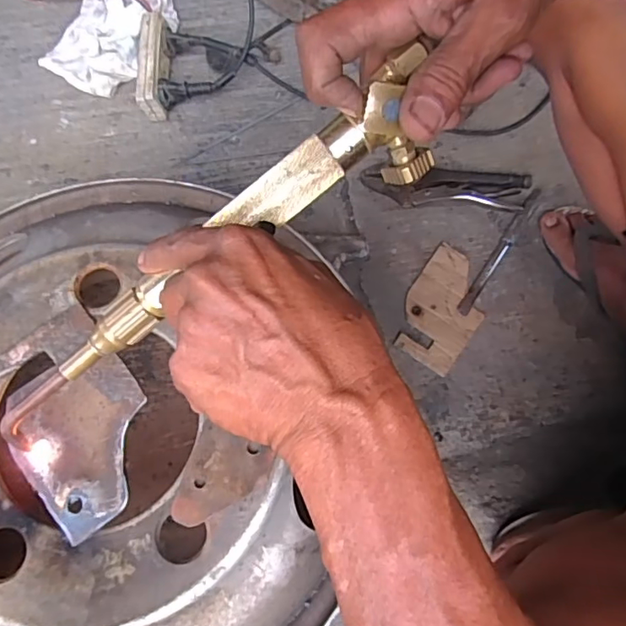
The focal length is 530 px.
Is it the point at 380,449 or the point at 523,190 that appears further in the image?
the point at 523,190

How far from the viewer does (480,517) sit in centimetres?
56.1

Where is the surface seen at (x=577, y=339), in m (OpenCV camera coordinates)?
(0.325, 0.033, 0.648)

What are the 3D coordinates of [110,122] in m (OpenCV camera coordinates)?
(-0.271, -0.254, 0.703)

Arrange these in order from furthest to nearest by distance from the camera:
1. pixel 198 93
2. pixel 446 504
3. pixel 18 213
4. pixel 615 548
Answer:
pixel 198 93
pixel 18 213
pixel 615 548
pixel 446 504

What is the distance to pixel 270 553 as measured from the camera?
36.6cm

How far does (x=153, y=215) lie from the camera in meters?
0.454

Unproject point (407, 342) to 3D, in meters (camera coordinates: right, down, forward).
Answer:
(0.111, 0.035, 0.624)

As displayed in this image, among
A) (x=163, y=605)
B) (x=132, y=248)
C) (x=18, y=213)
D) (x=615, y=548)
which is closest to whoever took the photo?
(x=615, y=548)

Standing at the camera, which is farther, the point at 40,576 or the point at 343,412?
the point at 40,576

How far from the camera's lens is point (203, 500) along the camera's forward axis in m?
0.361

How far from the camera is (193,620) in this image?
1.158 ft

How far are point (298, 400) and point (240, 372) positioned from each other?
0.026 metres

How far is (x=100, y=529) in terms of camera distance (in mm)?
358

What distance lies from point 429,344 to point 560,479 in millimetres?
204

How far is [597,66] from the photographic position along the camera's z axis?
14.67 inches

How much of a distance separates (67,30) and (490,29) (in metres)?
0.716

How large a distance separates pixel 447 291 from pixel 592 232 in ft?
0.623

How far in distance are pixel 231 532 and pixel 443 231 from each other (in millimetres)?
464

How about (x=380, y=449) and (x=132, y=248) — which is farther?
(x=132, y=248)

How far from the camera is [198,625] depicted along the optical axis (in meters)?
0.354

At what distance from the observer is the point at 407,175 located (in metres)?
0.286

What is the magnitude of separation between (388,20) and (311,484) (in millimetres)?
200
